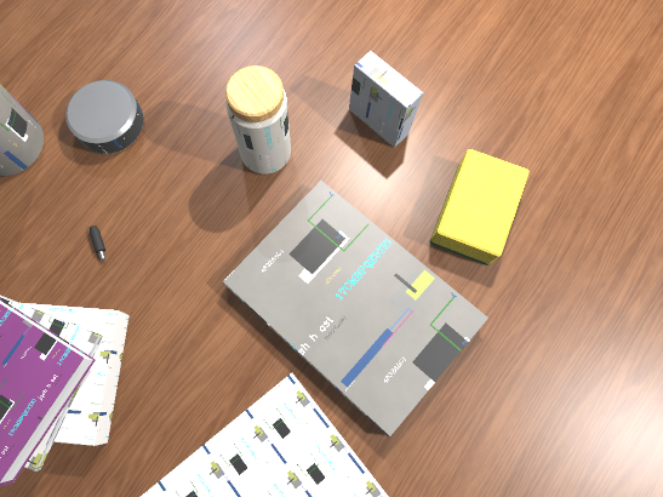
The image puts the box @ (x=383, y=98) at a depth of 0.557 metres.
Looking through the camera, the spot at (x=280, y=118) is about 0.505 metres away.
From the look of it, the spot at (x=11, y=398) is 0.451 metres from the camera.
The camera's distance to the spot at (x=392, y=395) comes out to 0.513 metres.
